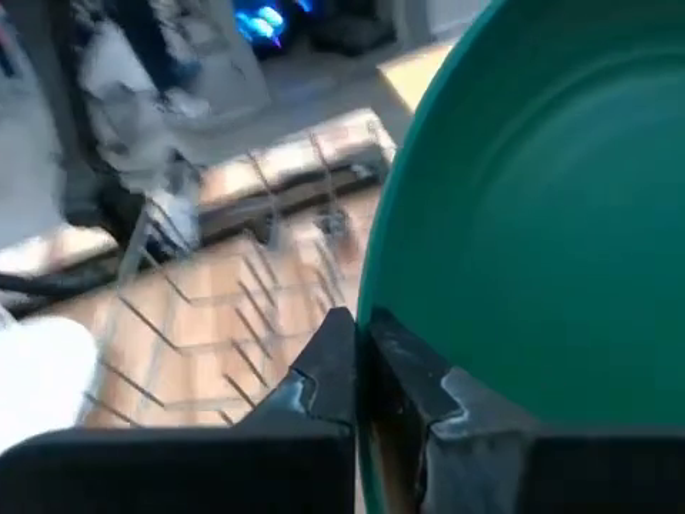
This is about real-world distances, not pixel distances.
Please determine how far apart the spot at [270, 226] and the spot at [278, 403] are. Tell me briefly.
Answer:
Around 64.6cm.
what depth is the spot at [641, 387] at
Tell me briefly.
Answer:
Somewhere near 14.3cm.
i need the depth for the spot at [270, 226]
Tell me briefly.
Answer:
Somewhere near 69.6cm.
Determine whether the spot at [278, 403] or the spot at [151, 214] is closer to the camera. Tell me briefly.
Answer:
The spot at [278, 403] is closest.
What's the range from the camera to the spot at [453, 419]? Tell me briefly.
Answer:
About 6.0cm.
